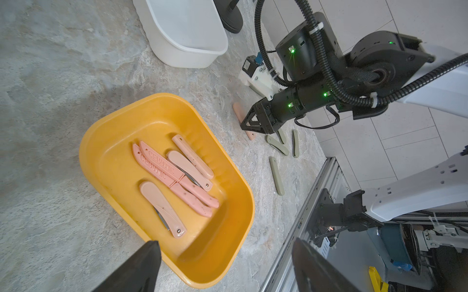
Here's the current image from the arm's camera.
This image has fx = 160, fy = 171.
- I need the width of the yellow storage tub at column 199, row 256.
- 15.8 cm
- Estimate how far the white storage box at column 182, row 25 lies from the yellow storage tub at column 199, row 256 in the physical scene.
- 44.0 cm
- how long the yellow storage tub at column 199, row 256 is?
- 24.0 cm
